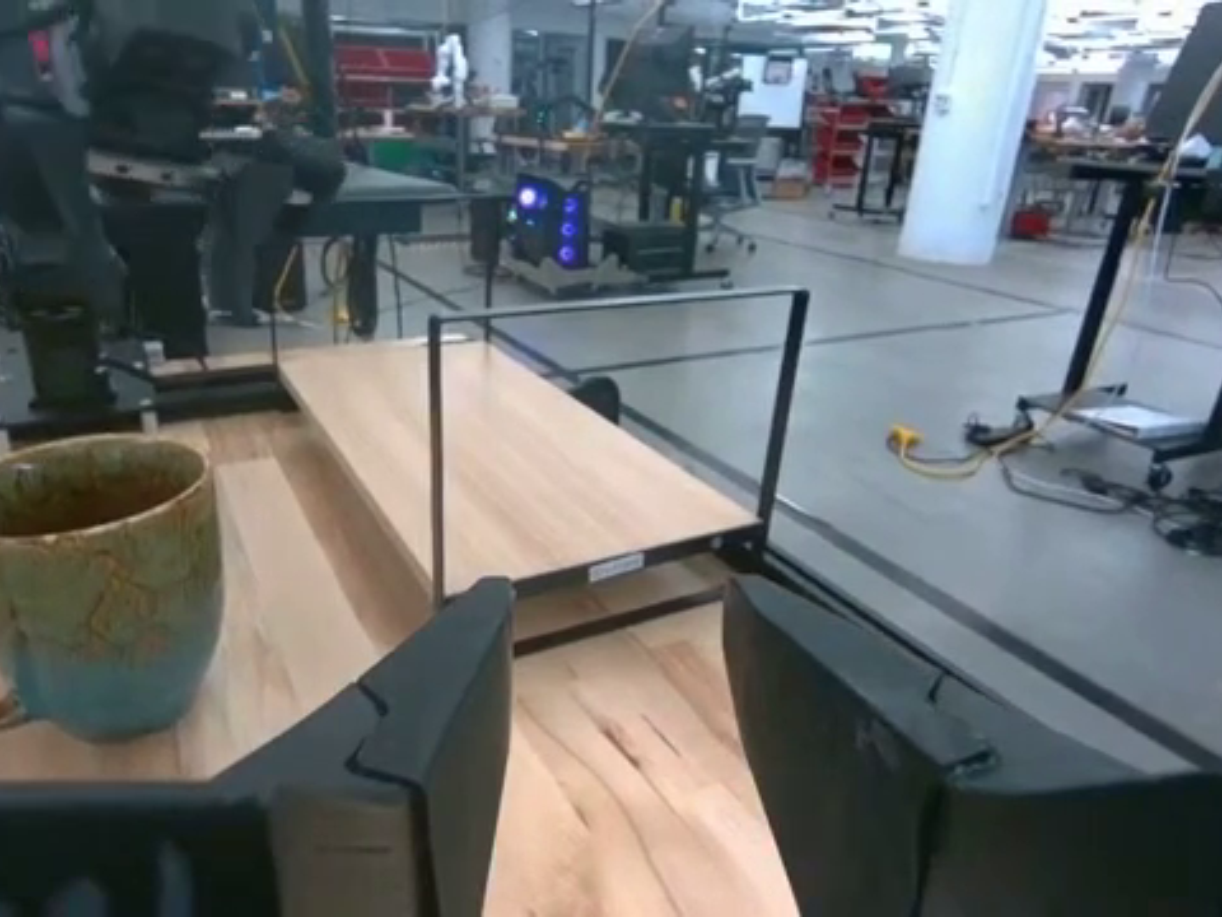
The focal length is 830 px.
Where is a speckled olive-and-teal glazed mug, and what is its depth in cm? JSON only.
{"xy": [87, 587], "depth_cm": 31.0}
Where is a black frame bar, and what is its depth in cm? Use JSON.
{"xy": [749, 536], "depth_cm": 48.7}
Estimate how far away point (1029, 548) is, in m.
2.40
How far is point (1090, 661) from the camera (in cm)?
191.3
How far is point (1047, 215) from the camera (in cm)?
592.9
